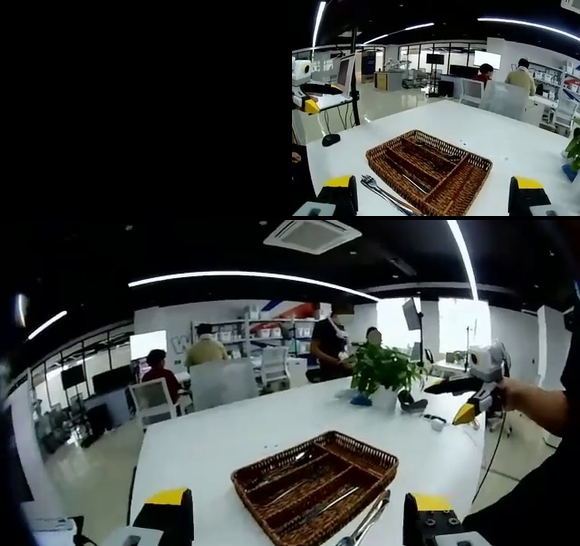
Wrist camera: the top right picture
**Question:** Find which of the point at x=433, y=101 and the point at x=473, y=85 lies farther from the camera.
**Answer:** point at x=433, y=101

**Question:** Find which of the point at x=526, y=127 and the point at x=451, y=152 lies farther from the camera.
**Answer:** point at x=526, y=127

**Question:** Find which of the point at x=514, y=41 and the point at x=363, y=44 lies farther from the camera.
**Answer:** point at x=363, y=44

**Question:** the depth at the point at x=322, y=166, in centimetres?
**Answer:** 33

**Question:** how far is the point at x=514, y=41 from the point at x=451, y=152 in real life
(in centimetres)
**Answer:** 550

